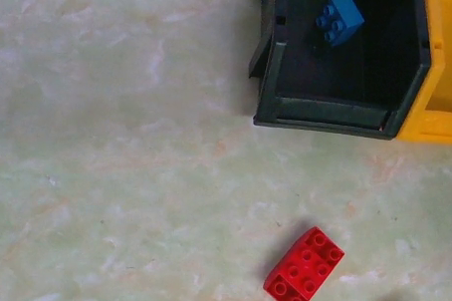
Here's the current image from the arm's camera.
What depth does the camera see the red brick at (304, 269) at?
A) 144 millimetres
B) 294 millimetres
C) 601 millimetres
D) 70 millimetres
B
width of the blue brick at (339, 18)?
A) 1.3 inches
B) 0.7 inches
A
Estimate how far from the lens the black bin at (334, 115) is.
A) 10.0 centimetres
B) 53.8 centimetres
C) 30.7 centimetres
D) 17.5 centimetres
C
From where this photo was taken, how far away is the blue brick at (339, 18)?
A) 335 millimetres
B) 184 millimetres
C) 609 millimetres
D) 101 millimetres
A
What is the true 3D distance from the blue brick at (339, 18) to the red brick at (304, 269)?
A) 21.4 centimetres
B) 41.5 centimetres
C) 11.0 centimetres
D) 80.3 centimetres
A
